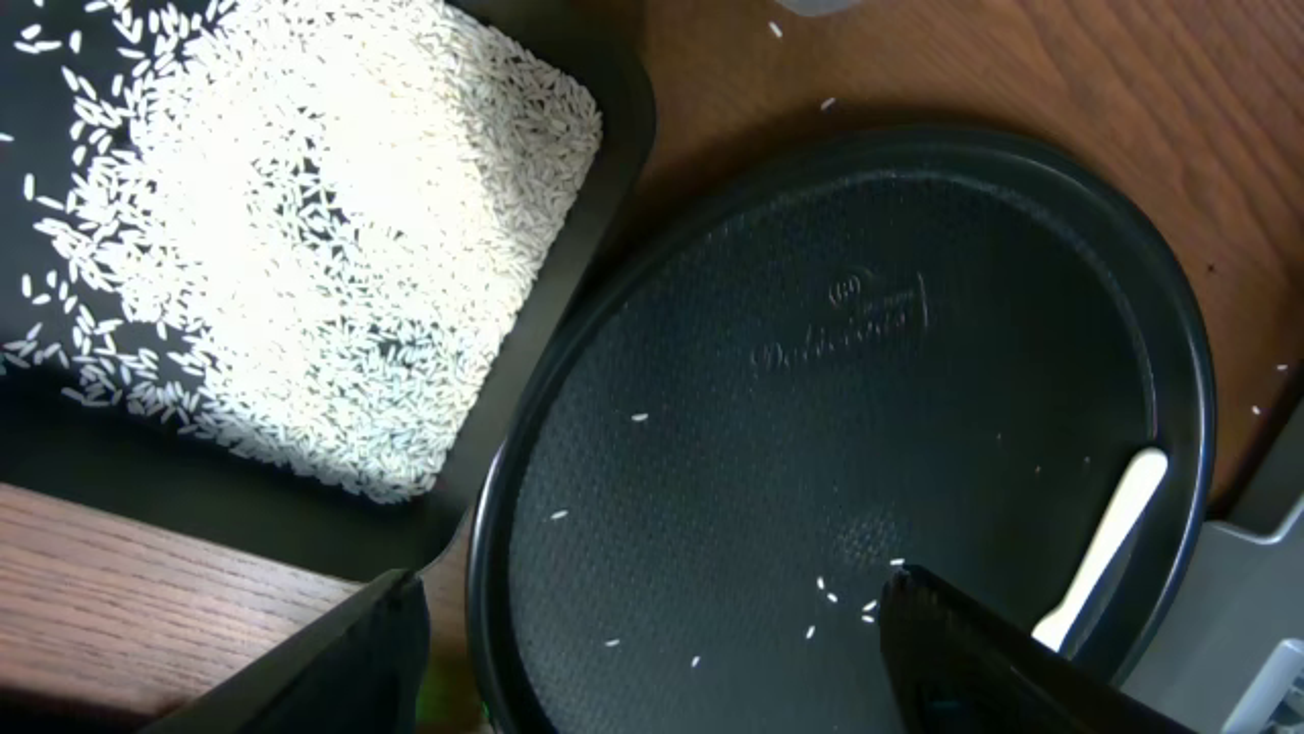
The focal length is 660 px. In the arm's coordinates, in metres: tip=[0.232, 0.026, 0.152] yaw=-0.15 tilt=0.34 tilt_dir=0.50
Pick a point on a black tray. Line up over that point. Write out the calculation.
Black tray: pixel (102, 459)
Spot straight below the gripper: (540, 358)
Gap right in the image: about -0.136 m
Gap up in the image: about -0.024 m
Image right, in the arm's axes = (cos(yaw), sin(yaw)) = (cos(-0.15), sin(-0.15)) = (0.989, -0.149)
Image up, in the arm's axes = (-sin(yaw), cos(yaw)) = (0.149, 0.989)
Move = gap right * image right + gap up * image up = -0.136 * (0.989, -0.149) + (-0.024) * (0.149, 0.989) = (-0.138, -0.003) m
Target = tip + move = (0.232, 0.026) + (-0.138, -0.003) = (0.094, 0.023) m
Distance to move = sqrt((-0.138)^2 + (-0.003)^2) = 0.138 m
Already lined up (within 0.02 m)? 0.138 >= 0.02, so no
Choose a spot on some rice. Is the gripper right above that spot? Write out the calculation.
Rice: pixel (318, 223)
Spot straight below the gripper: (540, 358)
Gap right in the image: about -0.069 m
Gap up in the image: about 0.047 m
Image right, in the arm's axes = (cos(yaw), sin(yaw)) = (cos(-0.15), sin(-0.15)) = (0.989, -0.149)
Image up, in the arm's axes = (-sin(yaw), cos(yaw)) = (0.149, 0.989)
Move = gap right * image right + gap up * image up = -0.069 * (0.989, -0.149) + 0.047 * (0.149, 0.989) = (-0.061, 0.057) m
Target = tip + move = (0.232, 0.026) + (-0.061, 0.057) = (0.171, 0.083) m
Distance to move = sqrt((-0.061)^2 + 0.057^2) = 0.083 m
Lined up (within 0.02 m)? 0.083 >= 0.02, so no
